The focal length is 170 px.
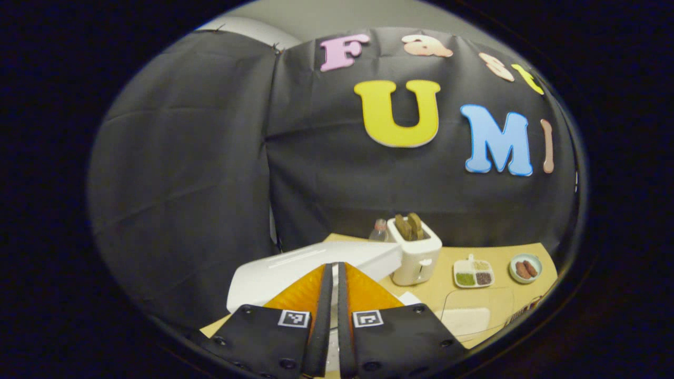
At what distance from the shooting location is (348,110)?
63.9 centimetres

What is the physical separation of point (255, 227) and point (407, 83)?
1.043 metres

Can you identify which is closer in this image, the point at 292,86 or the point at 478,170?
the point at 478,170

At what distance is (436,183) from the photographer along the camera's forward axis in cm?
58.9

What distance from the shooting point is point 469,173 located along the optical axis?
51.8cm

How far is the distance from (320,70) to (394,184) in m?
0.734

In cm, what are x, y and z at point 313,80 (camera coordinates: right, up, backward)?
(-12.0, 63.6, -65.9)

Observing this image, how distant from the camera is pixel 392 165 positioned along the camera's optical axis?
2.106 ft

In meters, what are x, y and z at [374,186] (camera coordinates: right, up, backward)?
(0.156, 0.029, -0.695)

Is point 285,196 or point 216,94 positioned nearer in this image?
point 216,94

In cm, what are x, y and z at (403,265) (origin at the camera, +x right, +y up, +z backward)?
(19.9, -24.7, -43.1)

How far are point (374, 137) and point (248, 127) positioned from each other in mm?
611

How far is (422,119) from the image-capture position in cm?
54.0

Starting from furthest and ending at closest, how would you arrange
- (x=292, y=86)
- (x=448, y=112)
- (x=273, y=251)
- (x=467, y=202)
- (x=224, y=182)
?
(x=273, y=251)
(x=292, y=86)
(x=224, y=182)
(x=467, y=202)
(x=448, y=112)

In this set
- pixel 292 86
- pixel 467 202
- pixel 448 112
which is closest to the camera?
pixel 448 112

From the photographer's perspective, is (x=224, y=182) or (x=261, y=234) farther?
(x=261, y=234)

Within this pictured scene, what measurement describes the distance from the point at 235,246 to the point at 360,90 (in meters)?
0.994

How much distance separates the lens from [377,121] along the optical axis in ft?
2.002

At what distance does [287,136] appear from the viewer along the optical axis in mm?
782

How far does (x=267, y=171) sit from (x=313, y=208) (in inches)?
13.18

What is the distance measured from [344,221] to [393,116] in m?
0.585

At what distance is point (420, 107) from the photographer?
0.523 m

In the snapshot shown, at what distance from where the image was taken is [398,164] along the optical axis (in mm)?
631
